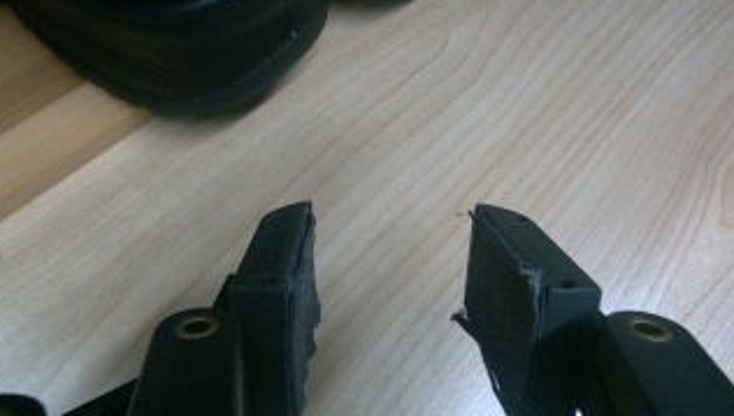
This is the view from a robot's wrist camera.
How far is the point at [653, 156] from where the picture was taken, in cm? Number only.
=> 20
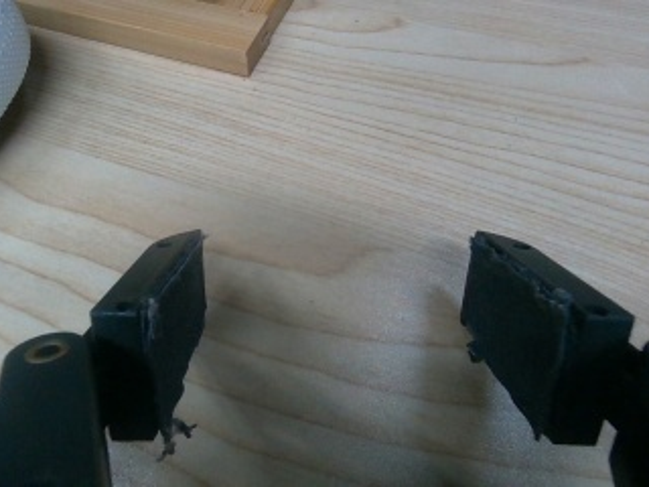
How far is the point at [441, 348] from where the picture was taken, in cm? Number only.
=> 11
